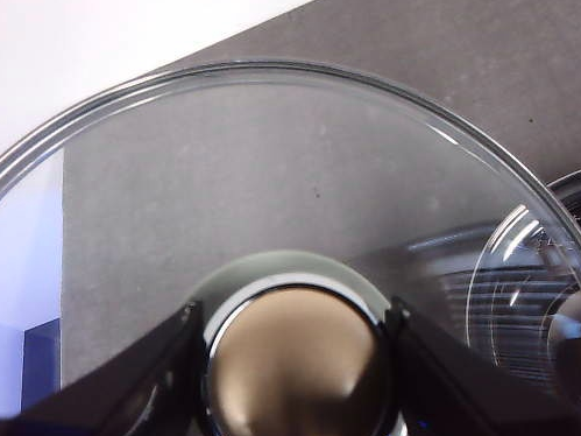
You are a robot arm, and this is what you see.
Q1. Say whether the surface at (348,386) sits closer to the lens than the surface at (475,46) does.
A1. Yes

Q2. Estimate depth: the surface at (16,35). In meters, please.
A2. Approx. 0.660 m

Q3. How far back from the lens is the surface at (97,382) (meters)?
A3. Approx. 0.090 m

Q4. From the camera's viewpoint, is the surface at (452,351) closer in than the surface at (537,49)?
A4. Yes

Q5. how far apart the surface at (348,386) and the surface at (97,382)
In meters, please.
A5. Approx. 0.048 m

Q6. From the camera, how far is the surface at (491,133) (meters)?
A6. Approx. 0.555 m

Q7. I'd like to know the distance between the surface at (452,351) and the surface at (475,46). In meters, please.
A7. Approx. 0.580 m

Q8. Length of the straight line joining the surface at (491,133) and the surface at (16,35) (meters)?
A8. Approx. 0.578 m

